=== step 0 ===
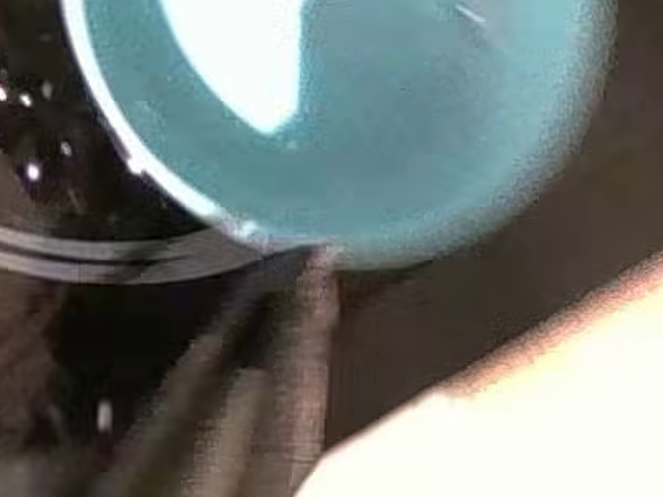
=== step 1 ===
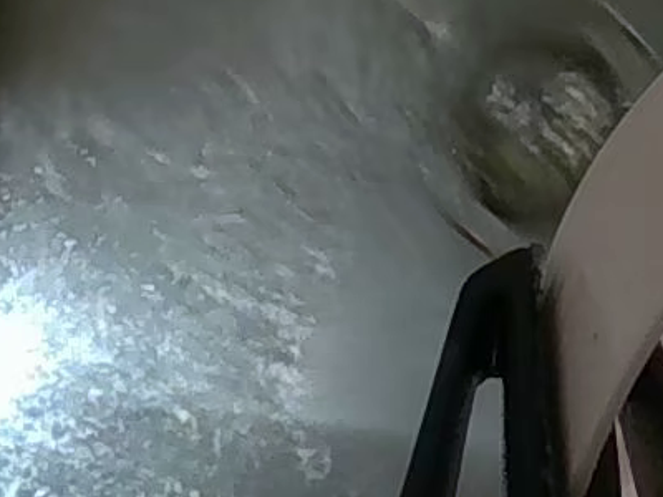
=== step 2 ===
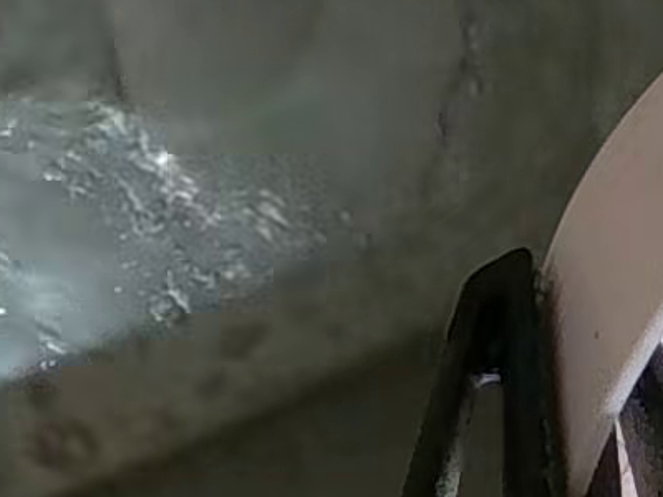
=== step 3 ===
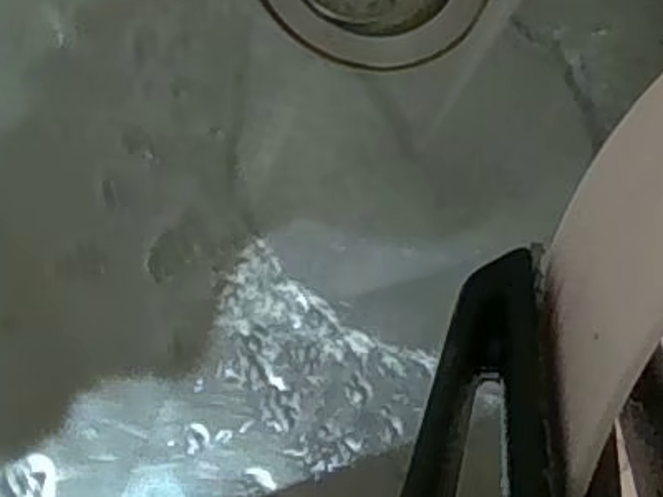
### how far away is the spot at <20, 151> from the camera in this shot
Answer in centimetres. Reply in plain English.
Estimated at 46.2 cm.

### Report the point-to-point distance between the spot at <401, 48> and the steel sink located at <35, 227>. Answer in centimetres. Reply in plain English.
I get 17.8 cm.

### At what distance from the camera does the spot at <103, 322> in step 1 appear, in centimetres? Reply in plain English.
I'd estimate 45.3 cm.

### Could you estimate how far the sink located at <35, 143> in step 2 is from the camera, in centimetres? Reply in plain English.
About 46.8 cm.

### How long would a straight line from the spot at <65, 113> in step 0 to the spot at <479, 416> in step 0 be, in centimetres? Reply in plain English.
Just about 14.8 cm.

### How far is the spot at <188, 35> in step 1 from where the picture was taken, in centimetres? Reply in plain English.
Its depth is about 43.8 cm.

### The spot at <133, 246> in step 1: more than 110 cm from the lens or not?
no

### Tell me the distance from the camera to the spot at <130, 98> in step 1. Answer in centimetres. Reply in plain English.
The spot at <130, 98> in step 1 sits about 43.8 cm away.

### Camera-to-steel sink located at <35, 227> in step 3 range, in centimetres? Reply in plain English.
The camera is 45.8 cm from the steel sink located at <35, 227> in step 3.

